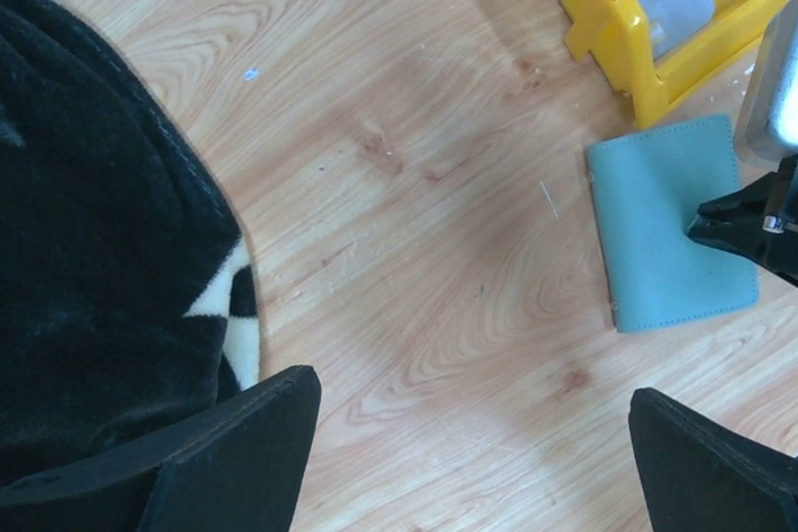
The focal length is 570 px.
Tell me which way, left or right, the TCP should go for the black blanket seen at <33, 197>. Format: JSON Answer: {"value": "left"}
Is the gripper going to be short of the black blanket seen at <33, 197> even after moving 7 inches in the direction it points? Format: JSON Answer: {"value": false}
